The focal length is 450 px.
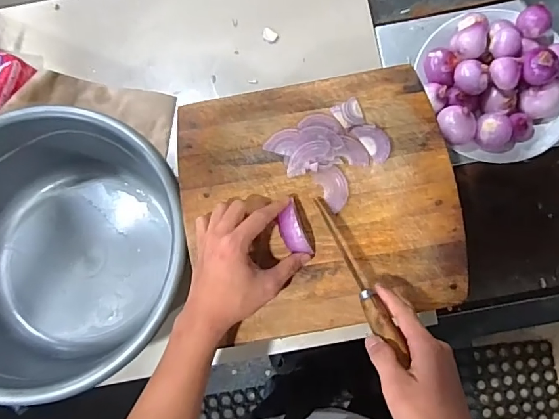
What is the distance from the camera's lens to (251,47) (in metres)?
0.704

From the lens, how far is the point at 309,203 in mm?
511

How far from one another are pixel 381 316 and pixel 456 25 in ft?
1.446

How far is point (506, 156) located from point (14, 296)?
707mm

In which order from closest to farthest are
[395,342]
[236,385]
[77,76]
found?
1. [395,342]
2. [77,76]
3. [236,385]

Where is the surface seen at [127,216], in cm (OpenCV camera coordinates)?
(-21.6, 1.0, 66.7)

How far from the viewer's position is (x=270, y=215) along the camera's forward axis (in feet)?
1.540

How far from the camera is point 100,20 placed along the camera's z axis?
2.449 ft

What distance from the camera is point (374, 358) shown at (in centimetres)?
40.1

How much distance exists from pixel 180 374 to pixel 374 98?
35.9cm

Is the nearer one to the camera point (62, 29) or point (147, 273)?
point (147, 273)

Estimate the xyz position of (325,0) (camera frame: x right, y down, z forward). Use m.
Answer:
(0.072, -0.322, 0.700)

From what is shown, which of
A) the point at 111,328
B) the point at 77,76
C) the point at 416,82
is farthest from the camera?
the point at 77,76

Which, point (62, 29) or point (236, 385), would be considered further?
point (236, 385)

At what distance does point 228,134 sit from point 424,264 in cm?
26.8

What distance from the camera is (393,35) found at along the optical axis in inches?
27.50

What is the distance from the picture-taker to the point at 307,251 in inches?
19.05

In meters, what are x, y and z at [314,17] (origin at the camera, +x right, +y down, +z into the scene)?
(0.055, -0.297, 0.701)

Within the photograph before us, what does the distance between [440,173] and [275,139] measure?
0.625ft

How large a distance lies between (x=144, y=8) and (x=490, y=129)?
21.96 inches

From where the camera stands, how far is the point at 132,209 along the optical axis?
671mm

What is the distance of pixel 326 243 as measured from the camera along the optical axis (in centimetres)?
50.3

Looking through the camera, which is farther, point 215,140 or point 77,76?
point 77,76
